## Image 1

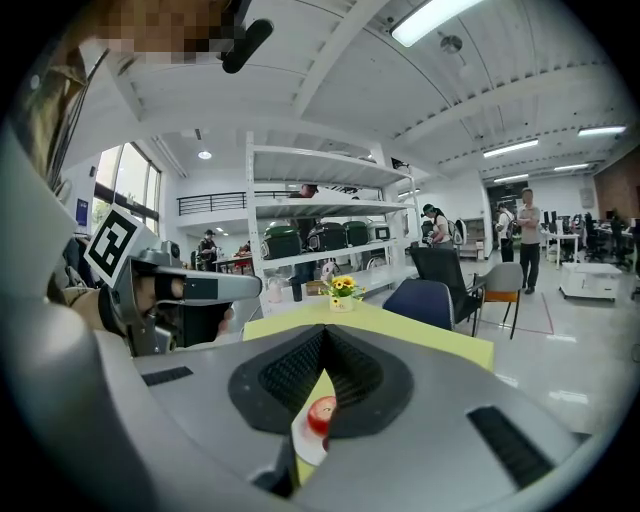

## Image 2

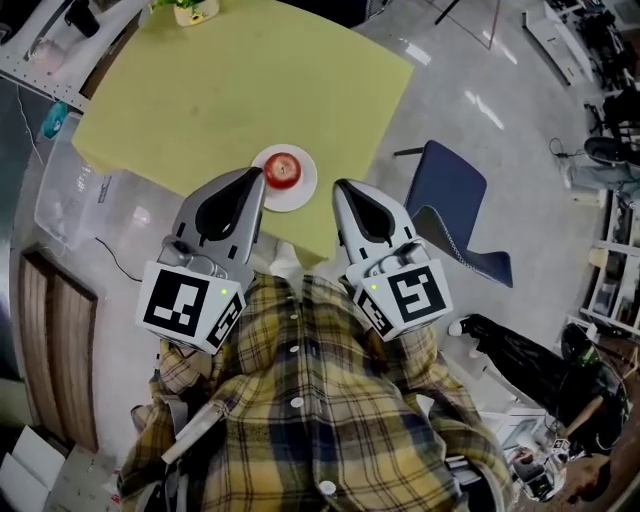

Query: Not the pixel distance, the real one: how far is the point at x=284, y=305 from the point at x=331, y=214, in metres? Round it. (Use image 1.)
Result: 1.2
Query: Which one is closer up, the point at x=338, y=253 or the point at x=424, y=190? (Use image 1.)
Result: point at x=338, y=253
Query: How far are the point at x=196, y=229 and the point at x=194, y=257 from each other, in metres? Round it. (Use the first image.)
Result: 1.9
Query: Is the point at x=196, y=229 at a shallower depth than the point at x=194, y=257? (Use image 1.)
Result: Nope
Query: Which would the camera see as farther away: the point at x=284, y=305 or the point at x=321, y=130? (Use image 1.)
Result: point at x=321, y=130
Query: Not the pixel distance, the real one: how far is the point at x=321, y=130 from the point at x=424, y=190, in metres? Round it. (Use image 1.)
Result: 4.9
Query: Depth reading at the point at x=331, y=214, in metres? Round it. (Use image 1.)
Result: 1.9
